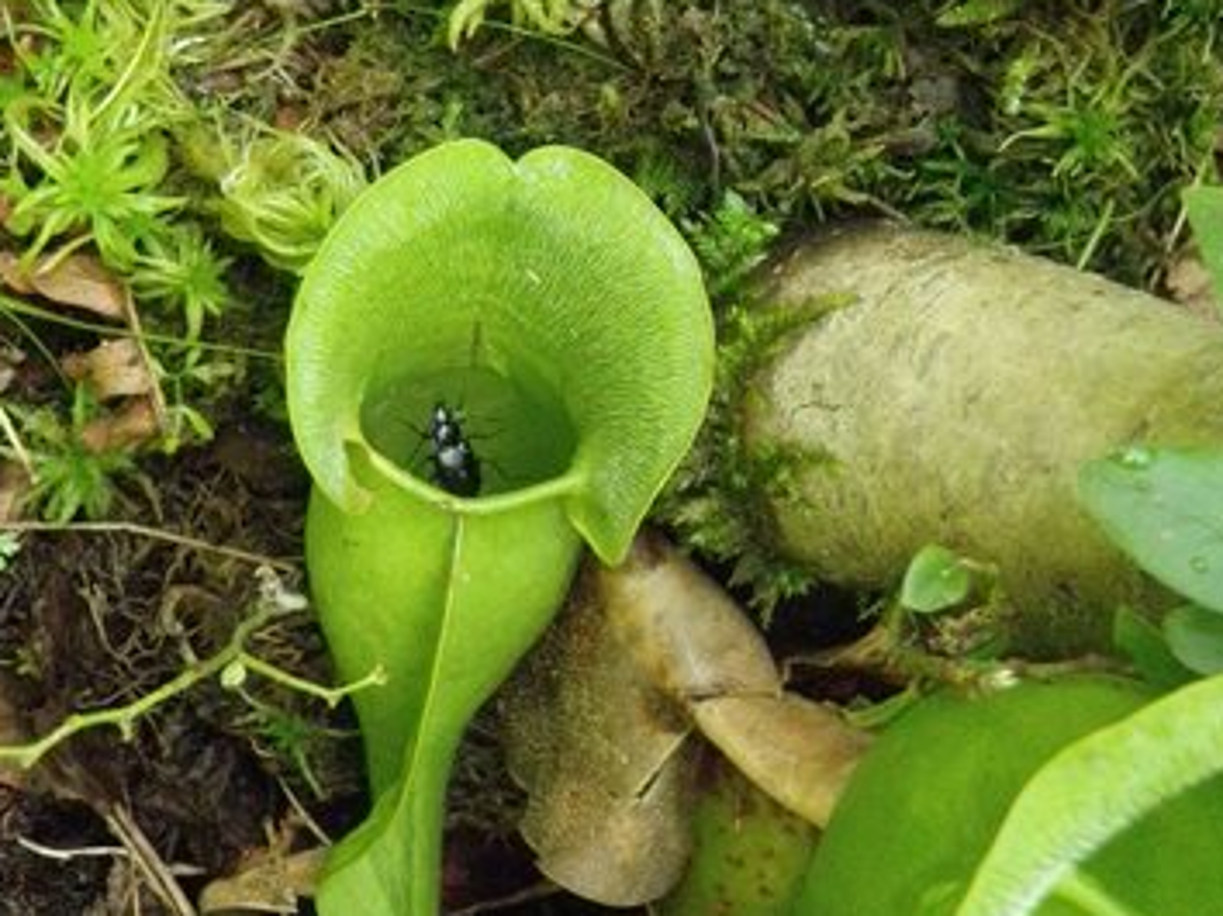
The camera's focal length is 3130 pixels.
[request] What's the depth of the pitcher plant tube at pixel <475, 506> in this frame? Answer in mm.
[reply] 347mm.
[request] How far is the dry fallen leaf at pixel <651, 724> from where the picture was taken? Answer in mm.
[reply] 384mm.
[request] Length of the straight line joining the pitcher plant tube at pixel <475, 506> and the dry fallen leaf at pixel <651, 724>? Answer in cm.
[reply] 5.1cm.
